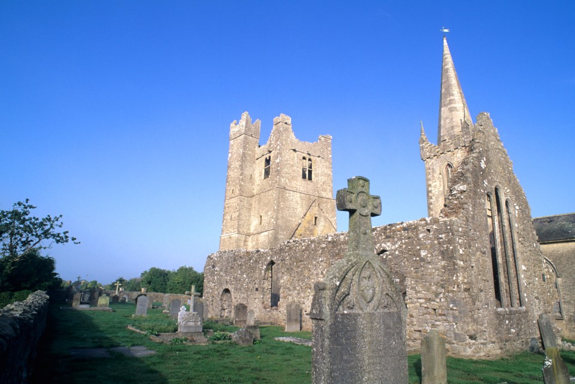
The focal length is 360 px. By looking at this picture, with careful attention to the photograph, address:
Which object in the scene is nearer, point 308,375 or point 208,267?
point 308,375

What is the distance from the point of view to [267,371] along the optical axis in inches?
316

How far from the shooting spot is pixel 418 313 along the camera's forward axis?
36.0 ft

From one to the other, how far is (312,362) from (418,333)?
7.49 meters

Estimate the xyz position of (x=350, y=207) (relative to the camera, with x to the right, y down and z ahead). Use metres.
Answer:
(0.93, 0.22, 5.30)

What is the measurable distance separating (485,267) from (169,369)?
9608mm

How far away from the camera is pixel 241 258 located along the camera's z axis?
69.3 ft

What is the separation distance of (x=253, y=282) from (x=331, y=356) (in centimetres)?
1589

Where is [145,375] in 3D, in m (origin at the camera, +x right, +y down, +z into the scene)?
(-2.86, 3.70, 7.28)

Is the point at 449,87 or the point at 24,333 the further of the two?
the point at 449,87

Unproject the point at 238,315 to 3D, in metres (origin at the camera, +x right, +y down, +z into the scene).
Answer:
(-2.36, 5.97, 17.42)

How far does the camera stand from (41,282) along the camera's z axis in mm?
26578

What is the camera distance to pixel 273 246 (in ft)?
95.8

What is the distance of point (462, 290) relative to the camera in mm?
10328

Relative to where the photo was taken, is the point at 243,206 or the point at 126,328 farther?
the point at 243,206

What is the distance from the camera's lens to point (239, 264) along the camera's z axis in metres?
21.1

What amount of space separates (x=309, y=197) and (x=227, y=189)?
26.2ft

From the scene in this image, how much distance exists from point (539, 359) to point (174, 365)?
10185 mm

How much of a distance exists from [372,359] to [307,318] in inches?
471

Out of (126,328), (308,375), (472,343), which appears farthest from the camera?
(126,328)

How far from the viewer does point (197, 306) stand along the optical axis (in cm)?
1759

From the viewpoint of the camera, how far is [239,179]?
34.0m

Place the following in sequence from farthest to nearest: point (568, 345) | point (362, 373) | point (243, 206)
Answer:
point (243, 206)
point (568, 345)
point (362, 373)
